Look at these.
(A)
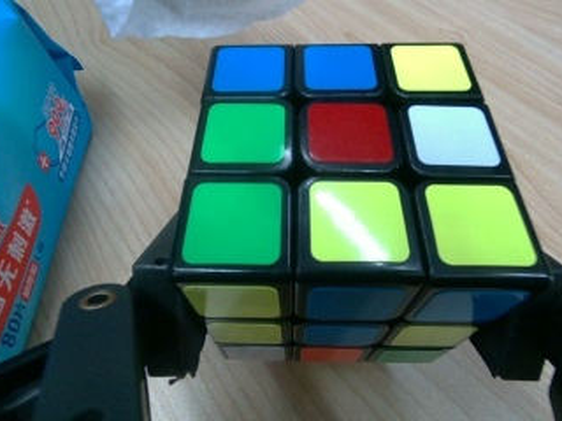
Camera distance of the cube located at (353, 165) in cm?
7
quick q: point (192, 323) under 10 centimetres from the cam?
yep
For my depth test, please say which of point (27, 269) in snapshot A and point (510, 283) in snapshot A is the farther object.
point (27, 269) in snapshot A
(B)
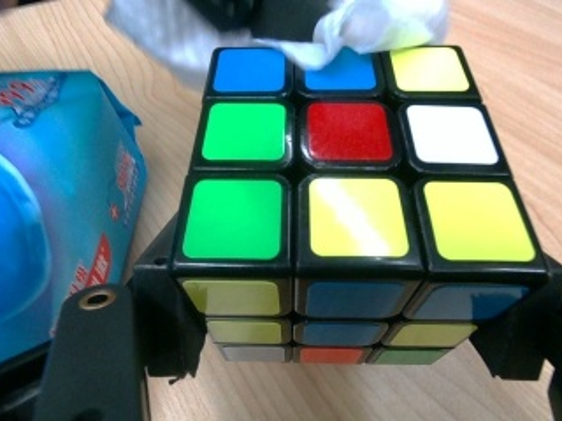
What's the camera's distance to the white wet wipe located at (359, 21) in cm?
7
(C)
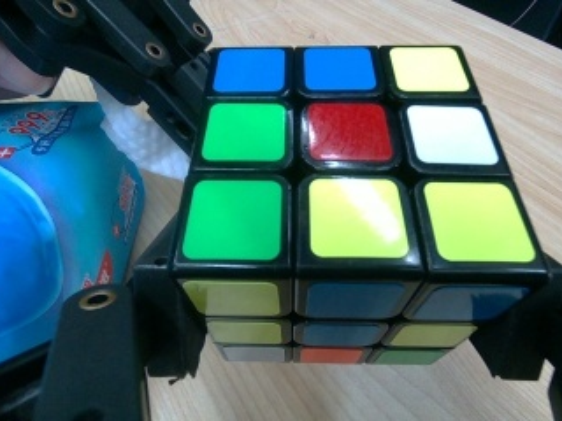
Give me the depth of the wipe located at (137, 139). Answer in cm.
12
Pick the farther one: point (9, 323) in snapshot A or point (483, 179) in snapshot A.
point (9, 323) in snapshot A
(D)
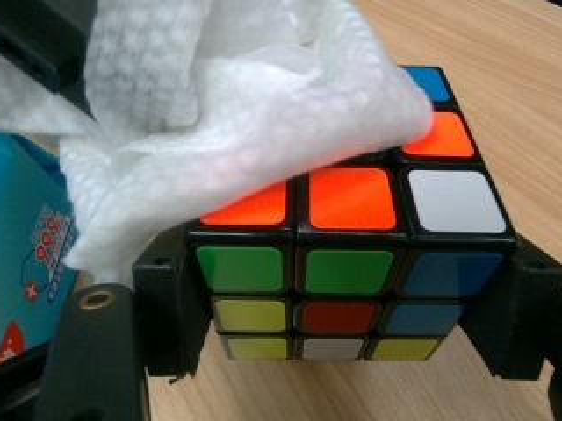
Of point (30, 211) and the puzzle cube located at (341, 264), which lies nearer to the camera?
puzzle cube located at (341, 264)
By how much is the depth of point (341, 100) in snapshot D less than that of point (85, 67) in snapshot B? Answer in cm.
21
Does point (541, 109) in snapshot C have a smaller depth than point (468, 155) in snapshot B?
nope
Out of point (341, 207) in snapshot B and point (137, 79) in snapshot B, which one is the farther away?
point (137, 79) in snapshot B
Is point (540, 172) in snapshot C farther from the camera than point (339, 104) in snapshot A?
yep
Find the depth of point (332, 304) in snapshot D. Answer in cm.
8
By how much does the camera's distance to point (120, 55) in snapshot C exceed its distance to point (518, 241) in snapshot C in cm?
4
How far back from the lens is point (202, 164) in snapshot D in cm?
7
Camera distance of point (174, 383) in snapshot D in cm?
15
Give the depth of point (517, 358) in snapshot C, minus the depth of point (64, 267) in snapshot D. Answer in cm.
-9
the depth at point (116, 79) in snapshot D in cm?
7
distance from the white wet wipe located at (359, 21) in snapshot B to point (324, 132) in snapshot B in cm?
2
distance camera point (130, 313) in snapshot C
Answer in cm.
6
